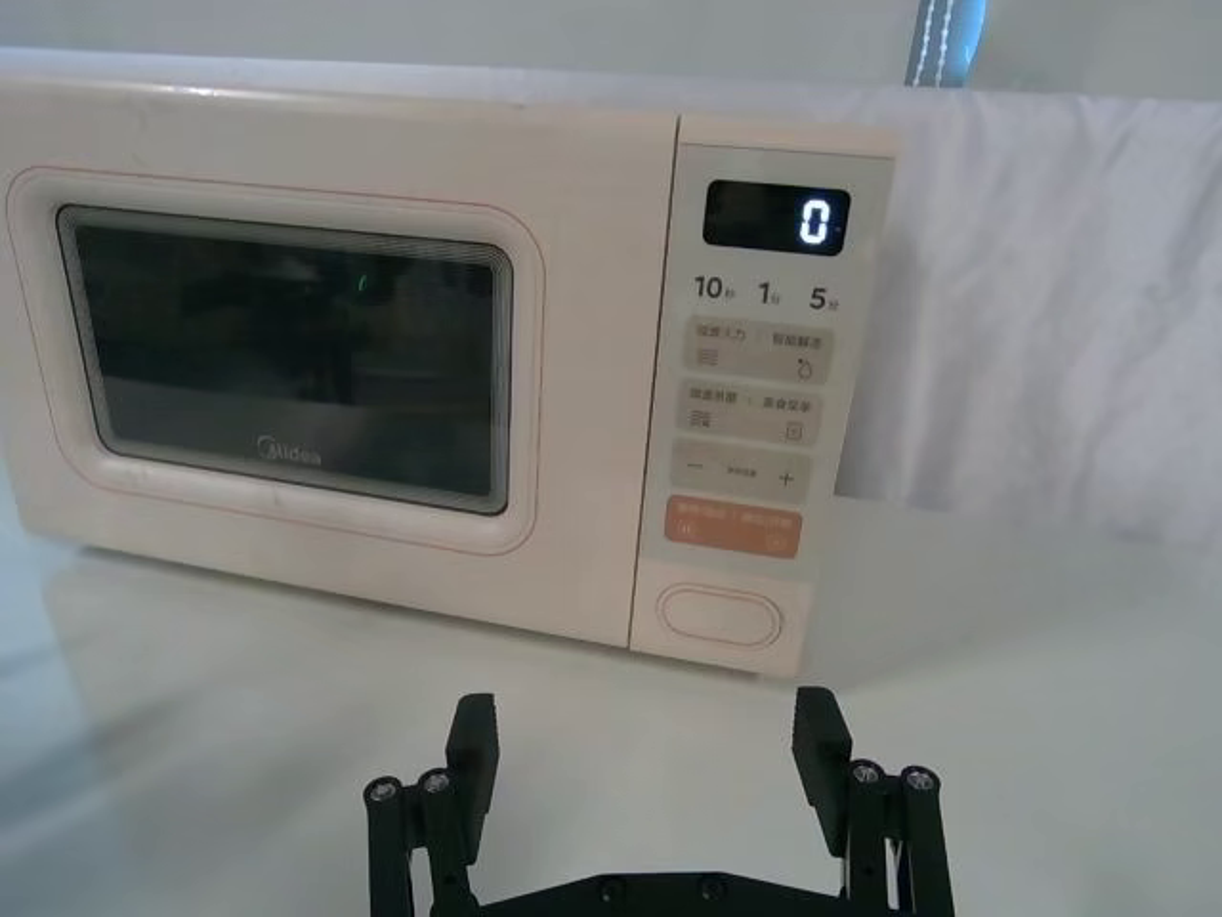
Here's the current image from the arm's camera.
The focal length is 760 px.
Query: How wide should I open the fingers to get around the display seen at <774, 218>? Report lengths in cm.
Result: 2.2
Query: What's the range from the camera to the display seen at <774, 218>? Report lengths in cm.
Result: 28.0
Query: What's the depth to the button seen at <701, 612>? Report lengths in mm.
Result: 347
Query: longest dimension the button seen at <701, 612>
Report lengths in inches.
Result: 2.1
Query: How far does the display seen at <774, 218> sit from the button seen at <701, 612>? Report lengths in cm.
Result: 17.4
